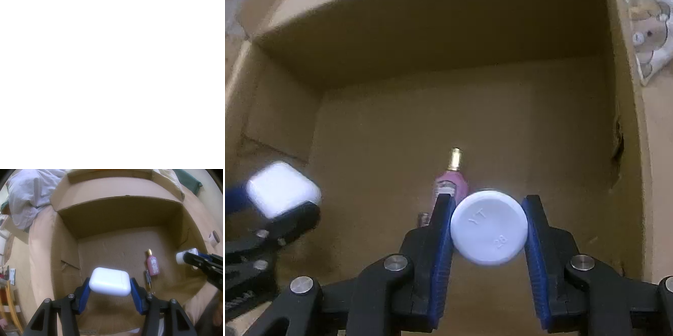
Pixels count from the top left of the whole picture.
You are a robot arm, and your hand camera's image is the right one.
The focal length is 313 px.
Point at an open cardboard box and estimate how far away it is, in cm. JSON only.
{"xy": [442, 28], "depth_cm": 19.4}
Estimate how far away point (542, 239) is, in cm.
8.8
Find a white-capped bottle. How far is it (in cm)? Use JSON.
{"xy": [488, 227], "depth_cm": 9.6}
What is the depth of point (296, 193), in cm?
16.7
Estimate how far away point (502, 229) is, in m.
0.096
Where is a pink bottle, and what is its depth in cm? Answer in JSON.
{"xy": [452, 178], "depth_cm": 20.1}
